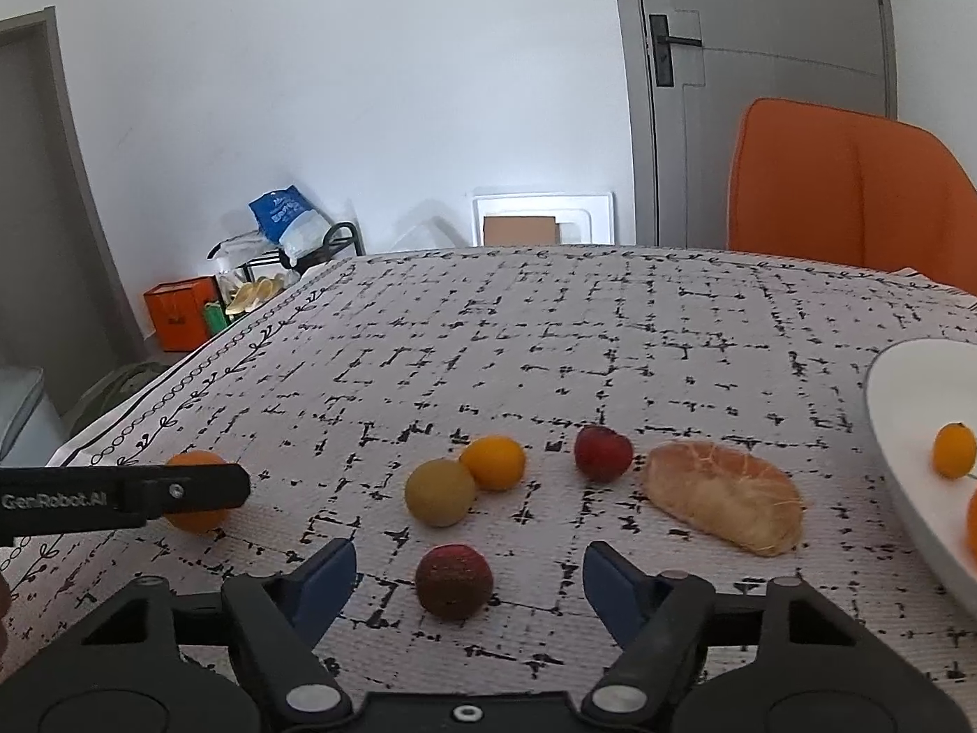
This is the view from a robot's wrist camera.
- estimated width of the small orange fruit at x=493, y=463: 2.4 cm
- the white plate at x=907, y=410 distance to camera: 18.1 cm
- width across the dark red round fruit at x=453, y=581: 2.6 cm
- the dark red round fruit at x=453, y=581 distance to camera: 16.3 cm
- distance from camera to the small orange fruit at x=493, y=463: 21.2 cm
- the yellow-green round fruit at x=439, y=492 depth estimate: 20.0 cm
